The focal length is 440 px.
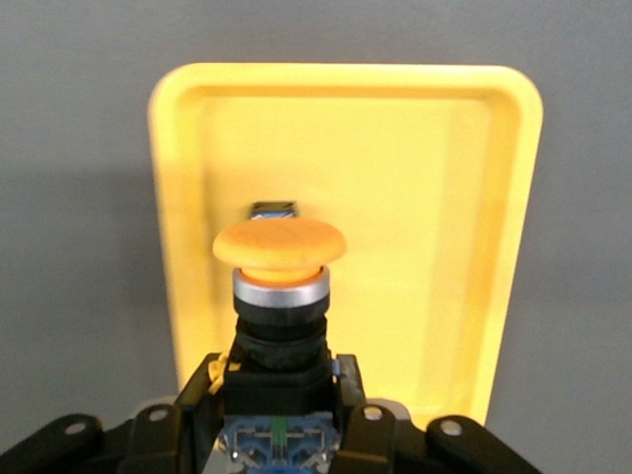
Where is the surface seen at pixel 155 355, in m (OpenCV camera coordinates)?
(-0.149, 0.110, 0.407)

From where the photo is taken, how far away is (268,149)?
33.4 cm

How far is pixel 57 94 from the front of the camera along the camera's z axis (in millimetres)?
321

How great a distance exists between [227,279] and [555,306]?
284 millimetres

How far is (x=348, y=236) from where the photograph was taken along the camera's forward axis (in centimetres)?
36.2

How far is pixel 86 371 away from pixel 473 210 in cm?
37.9

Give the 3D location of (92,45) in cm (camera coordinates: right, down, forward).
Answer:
(-16.2, -13.8, 30.9)

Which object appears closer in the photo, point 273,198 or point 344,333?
point 273,198

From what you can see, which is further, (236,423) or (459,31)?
(459,31)

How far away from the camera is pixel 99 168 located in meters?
0.342

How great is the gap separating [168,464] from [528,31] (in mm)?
340

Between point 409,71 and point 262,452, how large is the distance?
247 mm

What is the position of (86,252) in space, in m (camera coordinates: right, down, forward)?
(-0.195, 0.013, 0.369)

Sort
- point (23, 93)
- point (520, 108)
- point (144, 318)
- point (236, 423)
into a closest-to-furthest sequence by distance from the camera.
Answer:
point (236, 423) < point (520, 108) < point (23, 93) < point (144, 318)

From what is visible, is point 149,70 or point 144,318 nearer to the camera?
point 149,70

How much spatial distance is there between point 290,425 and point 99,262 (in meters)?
0.296

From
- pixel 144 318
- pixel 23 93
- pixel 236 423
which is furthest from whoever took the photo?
pixel 144 318

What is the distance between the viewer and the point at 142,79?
0.318m

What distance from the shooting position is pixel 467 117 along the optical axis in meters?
0.328

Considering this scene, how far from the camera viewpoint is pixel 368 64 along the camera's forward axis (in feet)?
0.956

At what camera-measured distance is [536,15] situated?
30.5cm

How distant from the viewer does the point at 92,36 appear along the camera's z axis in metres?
0.307

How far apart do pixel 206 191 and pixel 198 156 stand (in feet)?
0.095
